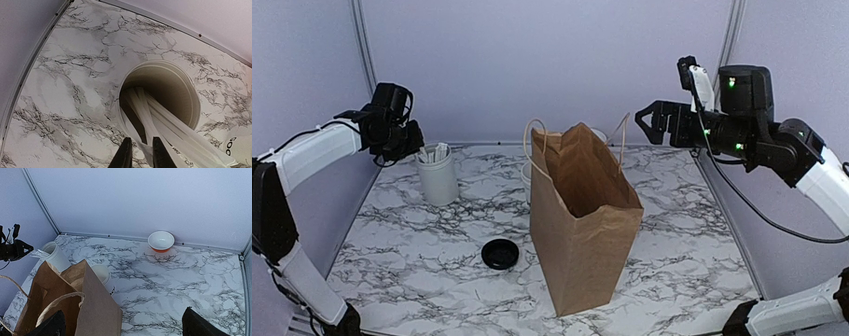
**How far ahead, along the approach direction, is the cup at (246, 148) from the gripper fingers?
A: 0.071 m
B: 0.043 m**
A

**L/R offset to the white strip at (173, 127) from the tips?
A: left by 0.037 m
B: right by 0.037 m**
B

**Along the tool's pointing axis, how far past the tip is the round white holder at (177, 79)?
A: 0.044 m
B: 0.069 m
C: 0.109 m**
C

**Estimate the vertical offset, in the gripper frame, from the end-effector axis to the cup at (246, 148).
A: down by 0.172 m
B: up by 0.172 m**
A

**Left or right: where is the cup at (246, 148) relative to the jaws?
A: left
B: right**
B

**left or right for the round white holder at (177, 79)
A: left
B: right**
B

